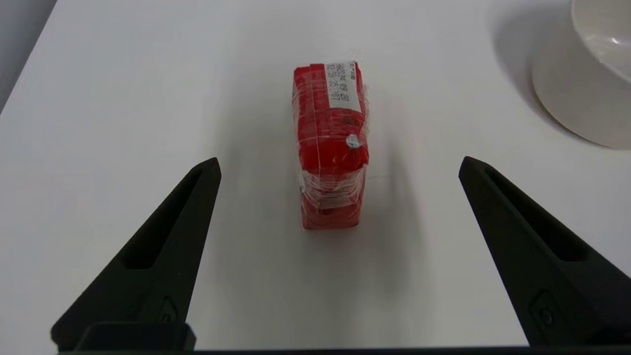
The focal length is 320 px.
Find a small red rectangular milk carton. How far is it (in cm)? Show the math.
Location: (329, 105)
Endpoints: (298, 147), (367, 144)
Size in pixels = sqrt((367 - 298)^2 + (147 - 144)^2) = 69 px
Actual size: about 2.5 cm
Distance from the camera = focal length * actual size / size in pixels = 320 * 2.5 / 69 = 11.6 cm
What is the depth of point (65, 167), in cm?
21.0
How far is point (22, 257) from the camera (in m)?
0.186
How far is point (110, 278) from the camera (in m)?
0.070
